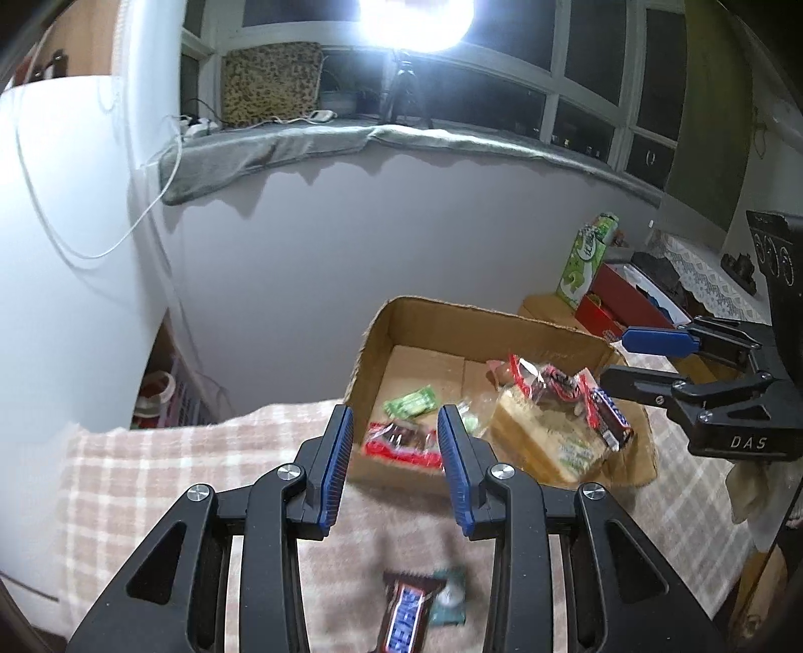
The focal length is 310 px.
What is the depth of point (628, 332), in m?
0.17
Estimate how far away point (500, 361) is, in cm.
31.8
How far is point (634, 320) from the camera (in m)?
0.66
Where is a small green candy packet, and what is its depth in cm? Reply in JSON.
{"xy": [419, 402], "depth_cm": 27.6}
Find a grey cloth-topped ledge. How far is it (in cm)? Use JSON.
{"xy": [216, 159], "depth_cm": 41.5}
